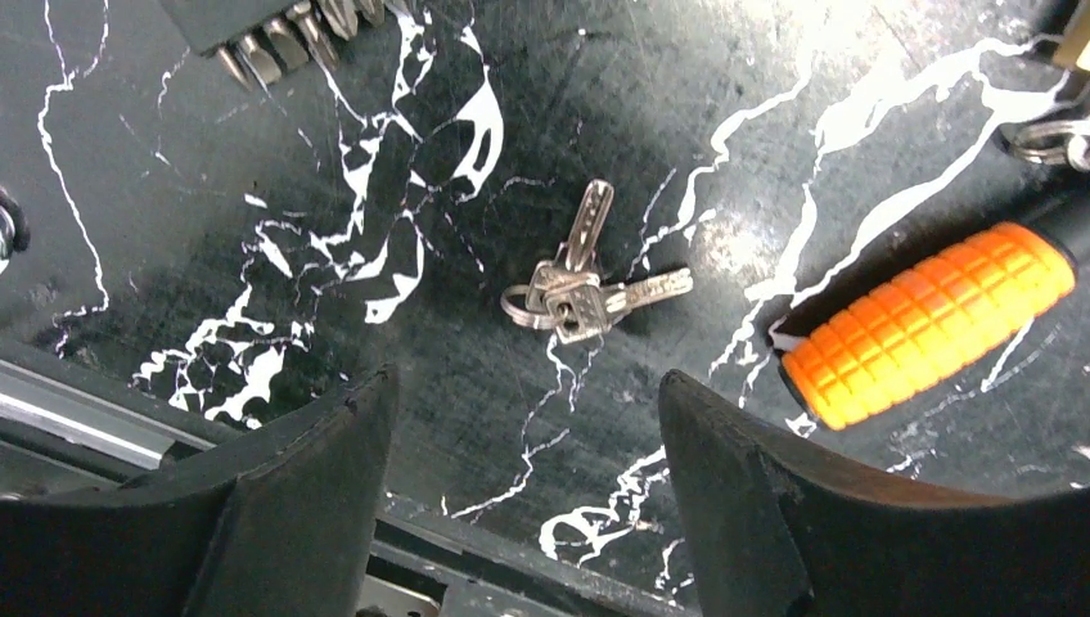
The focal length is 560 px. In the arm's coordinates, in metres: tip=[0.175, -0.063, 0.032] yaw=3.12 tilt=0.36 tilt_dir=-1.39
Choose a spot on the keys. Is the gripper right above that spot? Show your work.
Keys: pixel (575, 306)
Going straight down, the gripper lands at: (531, 339)
Gap right in the picture ≈ 0.013 m
Gap up in the picture ≈ 0.014 m
Picture right, in the arm's axes = (cos(yaw), sin(yaw)) = (cos(3.12), sin(3.12)) = (-1.000, 0.022)
Picture up, in the arm's axes = (-sin(yaw), cos(yaw)) = (-0.022, -1.000)
Move = gap right × picture right + gap up × picture up = 0.013 × (-1.000, 0.022) + 0.014 × (-0.022, -1.000) = (-0.013, -0.014) m
New position = tip + move = (0.175, -0.063) + (-0.013, -0.014) = (0.162, -0.077) m
Length of the move = √((-0.013)² + (-0.014)²) = 0.019 m
Lined up (within 0.02 m)? 0.019 < 0.02, so yes
